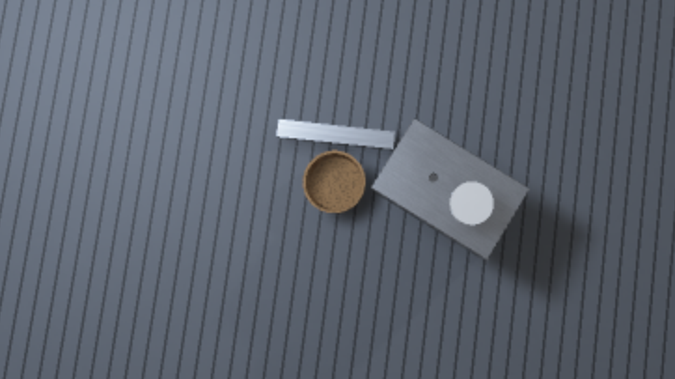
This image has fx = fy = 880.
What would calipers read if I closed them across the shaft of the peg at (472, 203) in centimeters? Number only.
2.2

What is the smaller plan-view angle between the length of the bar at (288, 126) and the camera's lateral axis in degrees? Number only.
7

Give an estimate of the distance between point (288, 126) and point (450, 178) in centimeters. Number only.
11.4

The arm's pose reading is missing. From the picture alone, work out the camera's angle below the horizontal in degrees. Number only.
84

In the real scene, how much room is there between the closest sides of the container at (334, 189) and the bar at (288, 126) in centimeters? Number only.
0.6

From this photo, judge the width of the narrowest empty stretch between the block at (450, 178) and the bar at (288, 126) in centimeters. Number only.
0.5

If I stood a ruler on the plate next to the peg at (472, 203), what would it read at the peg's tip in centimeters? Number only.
1.4

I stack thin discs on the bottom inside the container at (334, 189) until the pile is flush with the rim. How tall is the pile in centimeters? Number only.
1.1

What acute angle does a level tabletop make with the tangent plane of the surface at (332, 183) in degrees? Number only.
0

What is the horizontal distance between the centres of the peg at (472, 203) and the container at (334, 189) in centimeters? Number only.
7.9

